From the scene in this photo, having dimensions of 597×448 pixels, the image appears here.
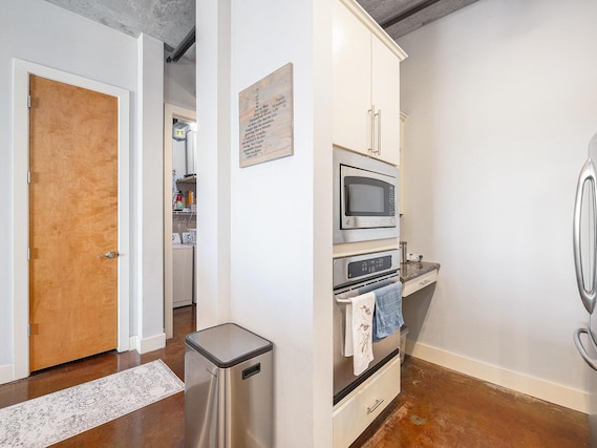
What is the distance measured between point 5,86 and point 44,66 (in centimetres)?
33

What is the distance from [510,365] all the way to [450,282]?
0.73m

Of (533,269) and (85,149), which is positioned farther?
(85,149)

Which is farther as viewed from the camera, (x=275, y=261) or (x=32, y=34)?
(x=32, y=34)

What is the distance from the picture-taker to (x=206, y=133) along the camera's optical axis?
1825mm

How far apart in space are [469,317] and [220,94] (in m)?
2.59

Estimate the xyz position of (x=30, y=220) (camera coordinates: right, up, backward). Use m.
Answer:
(-2.20, 0.03, -2.35)

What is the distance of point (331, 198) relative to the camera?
1.36 m

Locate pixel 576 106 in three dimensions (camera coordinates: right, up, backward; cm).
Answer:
(193, 81, -189)

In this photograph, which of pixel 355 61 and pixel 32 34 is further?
pixel 32 34

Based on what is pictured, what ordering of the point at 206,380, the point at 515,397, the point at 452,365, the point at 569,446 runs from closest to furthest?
the point at 206,380 → the point at 569,446 → the point at 515,397 → the point at 452,365

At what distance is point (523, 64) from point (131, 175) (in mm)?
3551

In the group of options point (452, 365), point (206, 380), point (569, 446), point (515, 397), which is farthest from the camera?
point (452, 365)

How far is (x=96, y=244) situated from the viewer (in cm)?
266

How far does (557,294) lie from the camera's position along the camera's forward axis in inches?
77.2

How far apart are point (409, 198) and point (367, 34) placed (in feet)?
5.06

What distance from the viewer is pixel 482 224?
2.28 meters

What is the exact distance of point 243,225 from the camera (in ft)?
5.54

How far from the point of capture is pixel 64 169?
98.1 inches

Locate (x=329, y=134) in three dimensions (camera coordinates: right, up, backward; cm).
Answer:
(16, 43, -135)

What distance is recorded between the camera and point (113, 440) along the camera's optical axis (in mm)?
1675

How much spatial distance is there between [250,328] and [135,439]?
3.15 ft

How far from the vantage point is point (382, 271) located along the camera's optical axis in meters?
1.73
